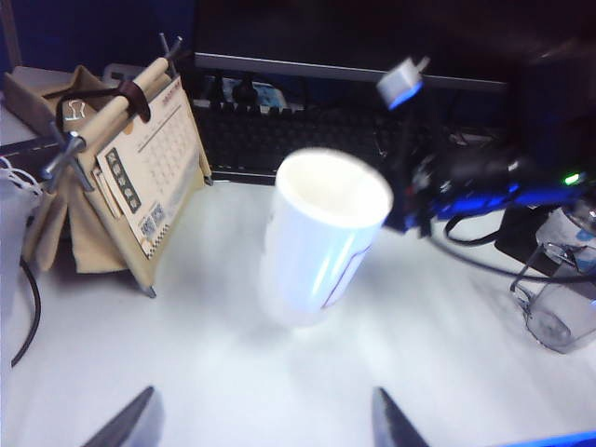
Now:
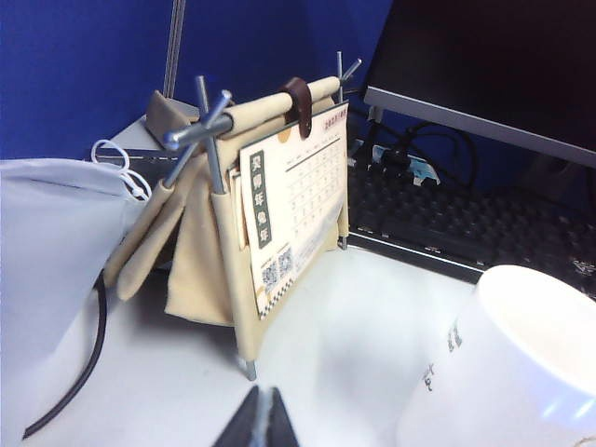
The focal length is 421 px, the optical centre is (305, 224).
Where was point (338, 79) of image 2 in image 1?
[165, 59]
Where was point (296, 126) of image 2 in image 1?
[137, 117]
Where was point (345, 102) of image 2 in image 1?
[178, 75]
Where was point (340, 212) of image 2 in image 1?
[199, 159]
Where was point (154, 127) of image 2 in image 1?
[16, 108]
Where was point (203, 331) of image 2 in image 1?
[111, 276]
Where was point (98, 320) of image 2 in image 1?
[29, 287]
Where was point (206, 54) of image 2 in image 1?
[43, 19]
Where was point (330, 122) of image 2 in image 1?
[167, 98]
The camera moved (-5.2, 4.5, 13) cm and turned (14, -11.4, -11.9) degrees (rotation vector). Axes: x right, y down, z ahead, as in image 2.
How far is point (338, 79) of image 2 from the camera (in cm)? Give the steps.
Match in image 1: (165, 59)
Lens distortion: small
With the camera's turn undone = (165, 59) rotated by (-14, 11.4, 11.9) degrees = (282, 159)
Shift in y = 159 − 79 = 80 px
Pixels from centre = 159 − 224 = -65 px
Depth = (focal length × move down − pixels from centre × move ahead) ÷ shift = (421 × 4.5 − (-65) × 13) ÷ 80 = (1894.5 − (-845)) ÷ 80 = 2739.5 ÷ 80 = 34.2 cm
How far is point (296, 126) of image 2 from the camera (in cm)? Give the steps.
Match in image 1: (137, 117)
Lens distortion: small
With the camera's turn undone = (137, 117) rotated by (-14, 11.4, 11.9) degrees = (245, 203)
Shift in y = 203 − 126 = 77 px
Pixels from centre = 203 − 224 = -21 px
Depth = (focal length × move down − pixels from centre × move ahead) ÷ shift = (421 × 4.5 − (-21) × 13) ÷ 77 = (1894.5 − (-273)) ÷ 77 = 2167.5 ÷ 77 = 28.1 cm
